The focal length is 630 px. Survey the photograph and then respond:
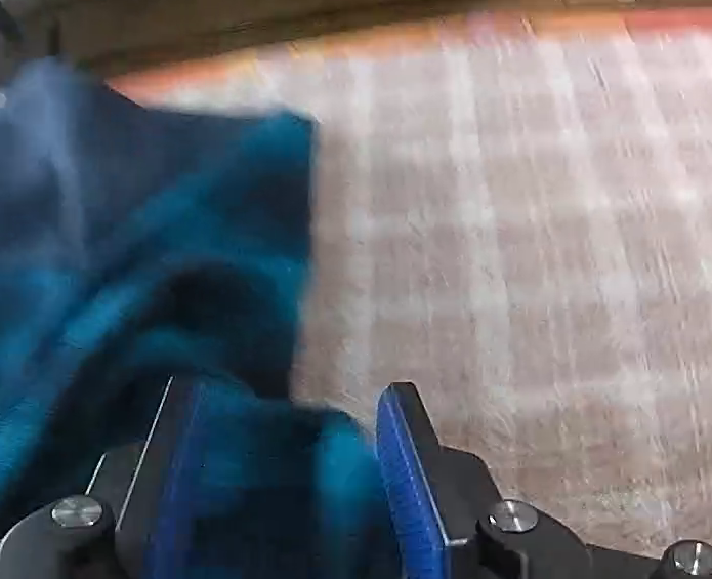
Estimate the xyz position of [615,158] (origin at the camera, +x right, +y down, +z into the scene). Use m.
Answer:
(0.109, -0.051, 0.241)

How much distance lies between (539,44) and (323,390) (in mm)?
190

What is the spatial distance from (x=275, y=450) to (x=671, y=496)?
0.133m

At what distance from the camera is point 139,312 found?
0.220 meters

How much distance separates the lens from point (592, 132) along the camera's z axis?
249 millimetres

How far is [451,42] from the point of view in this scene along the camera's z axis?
0.290 metres

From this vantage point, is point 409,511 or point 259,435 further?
point 259,435

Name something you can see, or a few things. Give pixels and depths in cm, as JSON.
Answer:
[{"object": "checked bed cover", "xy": [685, 287], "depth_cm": 21.3}]

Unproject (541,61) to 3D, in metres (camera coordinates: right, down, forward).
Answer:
(0.089, -0.103, 0.272)

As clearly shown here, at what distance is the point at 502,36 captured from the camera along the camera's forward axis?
0.938 ft

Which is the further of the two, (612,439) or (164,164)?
(164,164)

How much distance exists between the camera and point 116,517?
0.079 metres

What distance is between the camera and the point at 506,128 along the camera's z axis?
26.1 cm

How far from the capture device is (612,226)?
23.1cm

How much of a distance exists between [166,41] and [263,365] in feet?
2.627

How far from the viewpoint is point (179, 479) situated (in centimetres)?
9.1

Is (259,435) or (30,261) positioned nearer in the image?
(259,435)

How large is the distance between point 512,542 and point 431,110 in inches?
8.92
